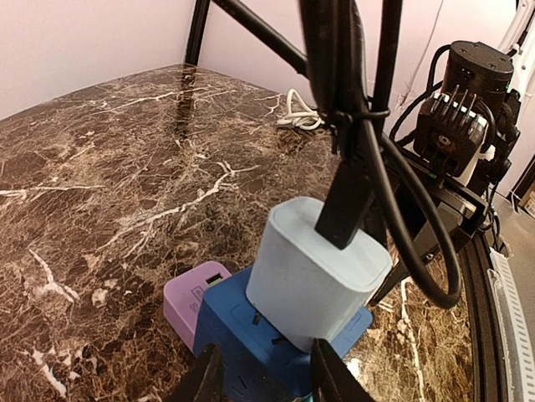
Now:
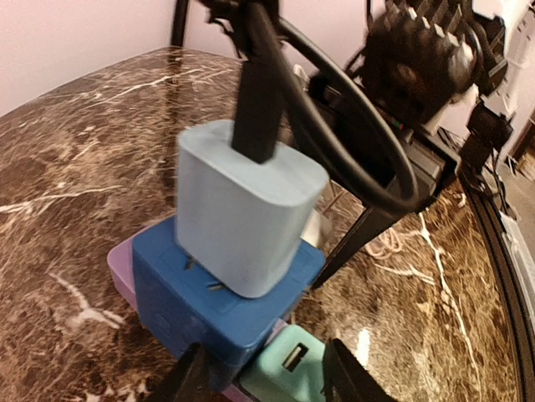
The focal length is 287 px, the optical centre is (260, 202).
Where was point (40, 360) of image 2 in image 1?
[5, 316]
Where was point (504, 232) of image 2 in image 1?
[490, 268]
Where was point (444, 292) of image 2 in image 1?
[402, 321]
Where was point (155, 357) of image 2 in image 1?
[97, 330]
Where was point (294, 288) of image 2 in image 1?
moved
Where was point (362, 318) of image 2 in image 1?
hidden
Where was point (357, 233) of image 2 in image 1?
moved
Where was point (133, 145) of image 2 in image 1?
[124, 152]
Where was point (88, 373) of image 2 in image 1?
[39, 333]
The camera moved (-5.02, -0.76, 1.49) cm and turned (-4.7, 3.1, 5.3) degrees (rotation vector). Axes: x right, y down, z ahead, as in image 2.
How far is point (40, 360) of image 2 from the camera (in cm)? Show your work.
Match in image 1: (5, 316)
Lens distortion: too large to triangulate
Depth ≈ 12.1 cm
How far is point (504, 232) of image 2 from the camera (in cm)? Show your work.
Match in image 1: (490, 268)
Lens distortion: too large to triangulate
Depth ≈ 33.8 cm
